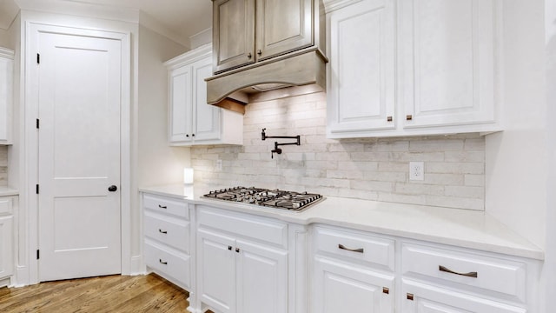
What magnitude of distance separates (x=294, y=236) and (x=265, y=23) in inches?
60.6

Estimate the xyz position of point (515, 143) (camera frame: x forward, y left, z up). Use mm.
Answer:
(1122, -1070, 57)

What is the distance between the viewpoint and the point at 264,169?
244 centimetres

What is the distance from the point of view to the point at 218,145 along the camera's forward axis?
2.79m

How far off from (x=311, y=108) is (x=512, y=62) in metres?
1.27

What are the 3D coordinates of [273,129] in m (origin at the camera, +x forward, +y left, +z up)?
(2.36, 0.05, 0.26)

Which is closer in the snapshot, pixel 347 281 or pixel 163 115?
pixel 347 281

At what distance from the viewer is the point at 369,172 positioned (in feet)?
6.19

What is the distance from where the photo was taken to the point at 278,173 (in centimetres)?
235

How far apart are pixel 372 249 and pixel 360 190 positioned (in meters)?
0.71

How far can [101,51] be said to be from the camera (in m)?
2.52

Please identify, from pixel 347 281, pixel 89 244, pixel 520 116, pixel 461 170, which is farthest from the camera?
pixel 89 244

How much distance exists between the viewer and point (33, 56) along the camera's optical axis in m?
2.35

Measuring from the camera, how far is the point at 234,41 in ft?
6.64

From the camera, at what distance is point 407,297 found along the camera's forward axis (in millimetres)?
1174

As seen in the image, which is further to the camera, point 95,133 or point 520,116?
point 95,133

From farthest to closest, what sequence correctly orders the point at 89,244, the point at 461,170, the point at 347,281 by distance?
the point at 89,244 → the point at 461,170 → the point at 347,281

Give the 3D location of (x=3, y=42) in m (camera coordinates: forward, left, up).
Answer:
(2.73, 3.02, 1.25)

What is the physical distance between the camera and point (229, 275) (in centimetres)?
174

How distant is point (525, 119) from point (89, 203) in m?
3.30

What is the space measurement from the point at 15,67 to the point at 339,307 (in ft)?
11.8

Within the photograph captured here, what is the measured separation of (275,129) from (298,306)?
1.45 meters

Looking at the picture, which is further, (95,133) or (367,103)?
(95,133)
